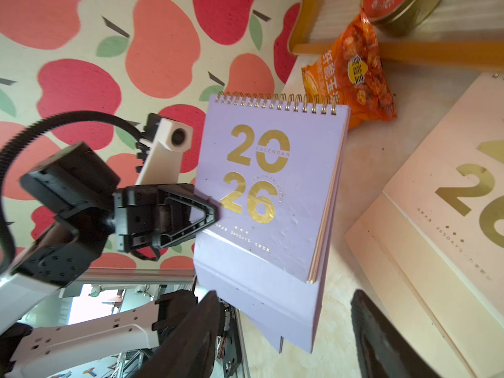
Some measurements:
Prompt: what depth is the lilac cover near (313, 131) at
A: 100.6 cm
B: 28.9 cm
C: 15.5 cm
D: 54.0 cm
Response: C

Prompt: Compute the distance along the gripper's forward axis from the finger tips to the orange snack packet.
A: 13.7 cm
B: 38.6 cm
C: 64.7 cm
D: 23.0 cm
Response: D

Prompt: The lilac cover near (313, 131) is on the left or the right of the end effector?
A: right
B: left
Response: A

Prompt: What planar nudge makes the fingers point straight at the orange snack packet?
A: right by 7.8 cm, up by 8.3 cm
B: left by 7.8 cm, down by 8.3 cm
C: right by 7.8 cm, down by 8.3 cm
D: left by 7.8 cm, up by 8.3 cm
Response: A

Prompt: quick one: wrist camera frame, up or down for the fingers to point at the lilac cover near (313, 131)
A: up
B: down
Response: A

